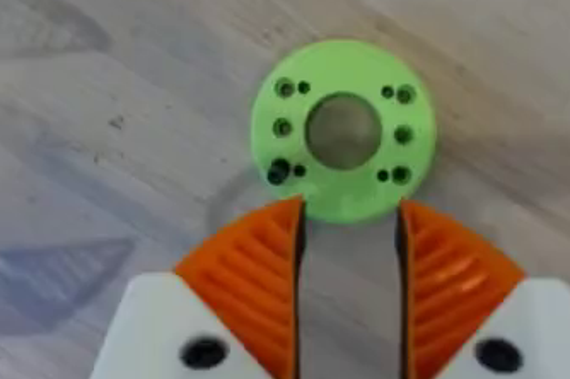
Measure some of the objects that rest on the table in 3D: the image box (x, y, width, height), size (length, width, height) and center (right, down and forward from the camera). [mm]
green round plastic disc: [251, 41, 186, 183]; [85, 82, 21]; [28, -28, 302] mm

